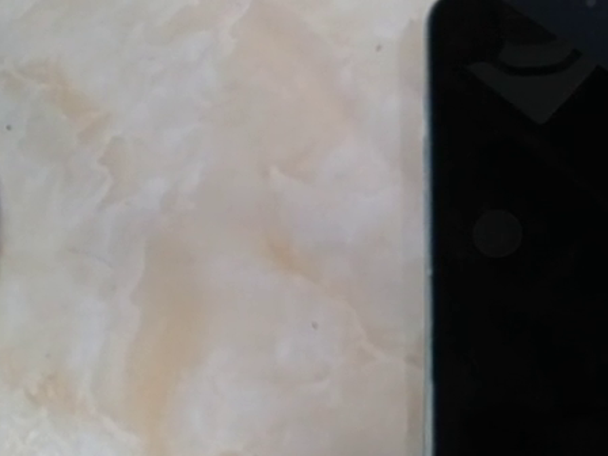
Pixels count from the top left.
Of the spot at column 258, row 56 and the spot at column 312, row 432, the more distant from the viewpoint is the spot at column 258, row 56.
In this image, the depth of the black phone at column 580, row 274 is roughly 14.3 cm.
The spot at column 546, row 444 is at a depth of 13.4 cm.
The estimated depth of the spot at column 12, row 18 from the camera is 24.3 cm.
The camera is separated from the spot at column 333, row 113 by 18.9 cm.
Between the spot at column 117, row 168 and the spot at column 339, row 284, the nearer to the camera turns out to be the spot at column 339, row 284.
